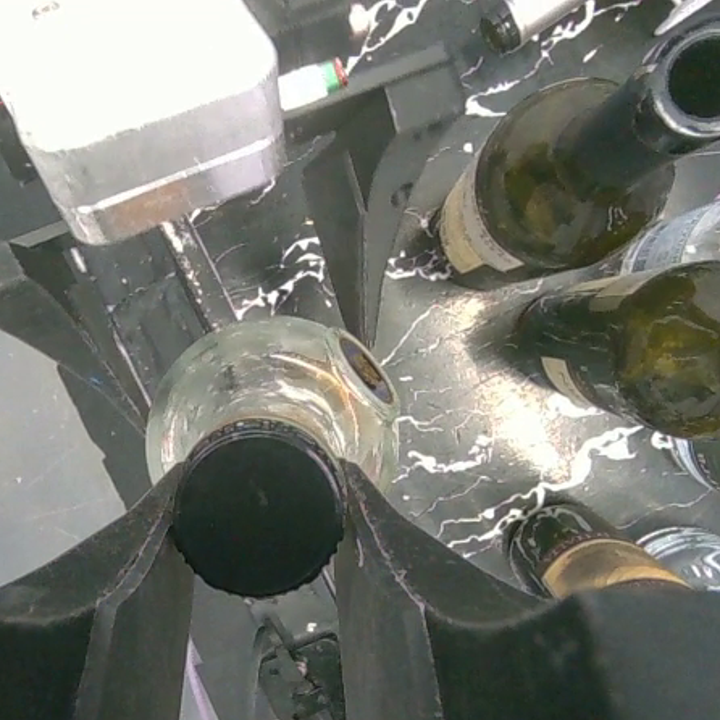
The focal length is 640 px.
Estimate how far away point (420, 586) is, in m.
0.08
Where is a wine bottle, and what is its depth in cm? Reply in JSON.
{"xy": [699, 556], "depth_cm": 41.2}
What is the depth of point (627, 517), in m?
0.44
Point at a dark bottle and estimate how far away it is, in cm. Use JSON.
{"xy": [564, 551], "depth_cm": 36.8}
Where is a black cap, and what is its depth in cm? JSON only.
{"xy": [259, 499], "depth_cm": 11.3}
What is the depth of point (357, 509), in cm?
11.2
